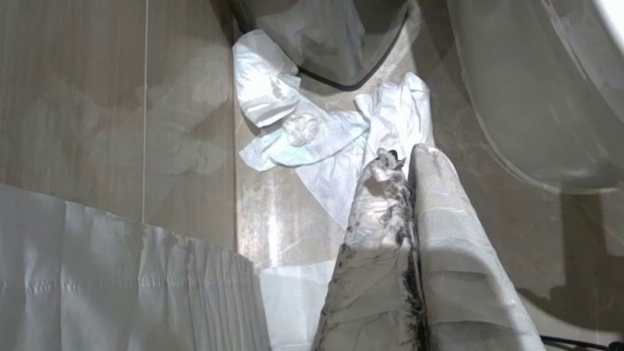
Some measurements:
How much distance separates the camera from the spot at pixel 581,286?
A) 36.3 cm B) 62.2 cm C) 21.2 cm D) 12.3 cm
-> B)
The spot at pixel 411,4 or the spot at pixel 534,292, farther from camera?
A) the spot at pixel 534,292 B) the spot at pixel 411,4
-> B)
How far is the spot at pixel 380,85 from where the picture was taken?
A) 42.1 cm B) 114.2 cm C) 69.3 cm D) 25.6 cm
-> C)
